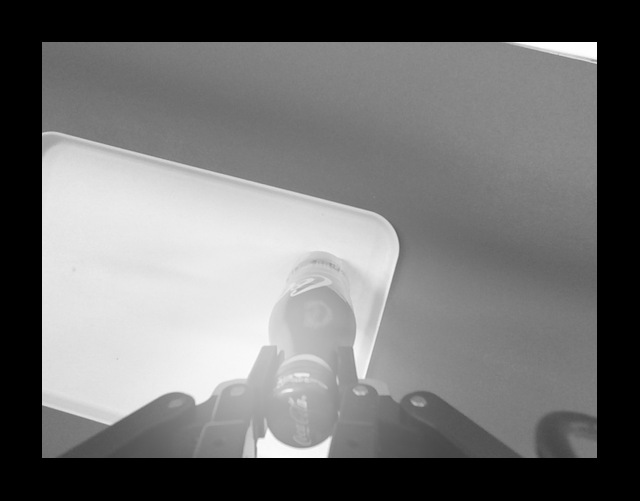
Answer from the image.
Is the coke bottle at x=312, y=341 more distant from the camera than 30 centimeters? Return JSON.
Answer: {"result": false}
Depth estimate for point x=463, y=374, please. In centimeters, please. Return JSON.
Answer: {"result_cm": 31.9}
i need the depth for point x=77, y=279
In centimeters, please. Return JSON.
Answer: {"result_cm": 33.3}
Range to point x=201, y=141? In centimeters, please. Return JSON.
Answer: {"result_cm": 32.3}
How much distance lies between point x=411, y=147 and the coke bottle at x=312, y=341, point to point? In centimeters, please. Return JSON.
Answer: {"result_cm": 23.3}
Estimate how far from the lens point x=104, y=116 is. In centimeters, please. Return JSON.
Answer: {"result_cm": 32.7}
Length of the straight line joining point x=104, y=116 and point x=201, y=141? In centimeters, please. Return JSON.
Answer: {"result_cm": 10.2}
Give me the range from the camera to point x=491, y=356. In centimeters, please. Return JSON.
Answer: {"result_cm": 31.7}
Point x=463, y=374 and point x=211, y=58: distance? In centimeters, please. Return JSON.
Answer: {"result_cm": 39.0}
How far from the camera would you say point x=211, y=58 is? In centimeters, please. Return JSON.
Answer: {"result_cm": 32.0}
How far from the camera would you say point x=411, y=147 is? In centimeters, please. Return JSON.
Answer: {"result_cm": 31.4}
